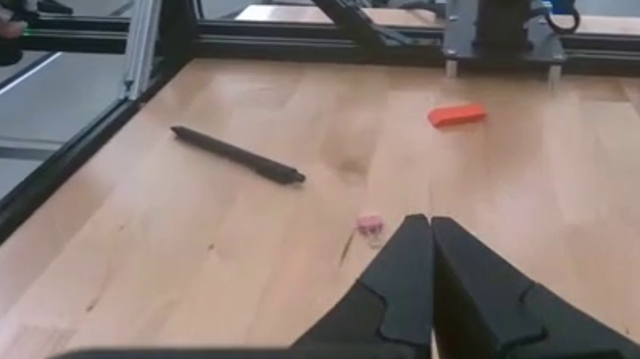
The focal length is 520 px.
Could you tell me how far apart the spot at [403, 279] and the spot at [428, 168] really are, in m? roughly 0.343 meters
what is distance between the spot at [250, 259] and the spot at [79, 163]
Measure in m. roughly 0.205 meters
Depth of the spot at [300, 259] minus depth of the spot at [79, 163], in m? roughly -0.123 meters
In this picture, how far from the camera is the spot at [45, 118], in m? roughly 2.349 meters
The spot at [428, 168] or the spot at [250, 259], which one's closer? the spot at [250, 259]
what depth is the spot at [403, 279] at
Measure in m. roughly 0.074 meters
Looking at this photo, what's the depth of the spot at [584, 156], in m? roughly 0.403 meters
